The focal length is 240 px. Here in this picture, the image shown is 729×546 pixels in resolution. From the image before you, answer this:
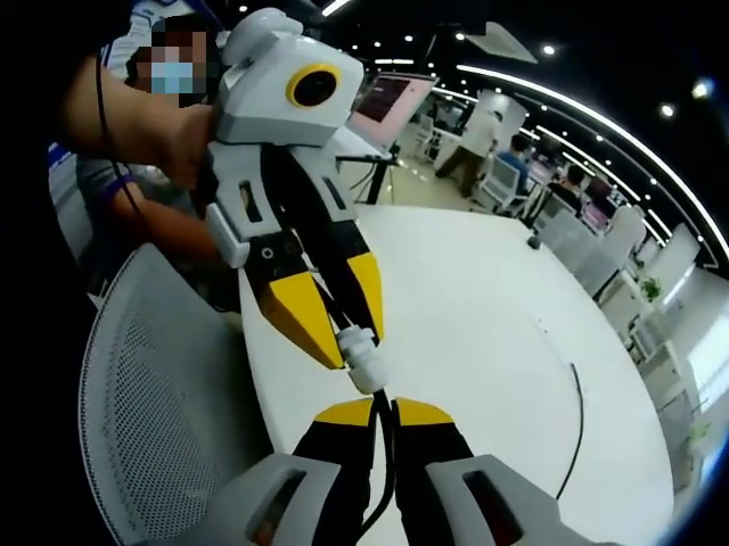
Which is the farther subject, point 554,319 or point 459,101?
point 459,101

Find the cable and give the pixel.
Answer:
(386, 424)

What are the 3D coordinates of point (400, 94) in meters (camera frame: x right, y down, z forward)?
(0.065, -0.493, 0.487)

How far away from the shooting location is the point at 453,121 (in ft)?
14.393

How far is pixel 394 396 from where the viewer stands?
29.0 centimetres

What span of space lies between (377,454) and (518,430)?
236mm

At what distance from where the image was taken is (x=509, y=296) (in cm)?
53.0

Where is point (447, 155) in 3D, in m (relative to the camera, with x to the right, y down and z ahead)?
(1.204, -2.151, 3.524)

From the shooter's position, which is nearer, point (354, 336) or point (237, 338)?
point (354, 336)

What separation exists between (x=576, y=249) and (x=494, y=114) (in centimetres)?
274.1

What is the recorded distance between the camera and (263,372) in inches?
10.31

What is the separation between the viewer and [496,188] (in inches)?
96.83

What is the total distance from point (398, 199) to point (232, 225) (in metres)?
2.663

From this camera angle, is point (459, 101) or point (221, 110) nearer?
point (221, 110)

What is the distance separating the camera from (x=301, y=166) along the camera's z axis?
12.4 centimetres

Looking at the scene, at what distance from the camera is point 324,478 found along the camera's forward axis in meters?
0.044

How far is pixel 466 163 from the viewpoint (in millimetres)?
3102

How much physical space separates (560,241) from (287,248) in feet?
4.215
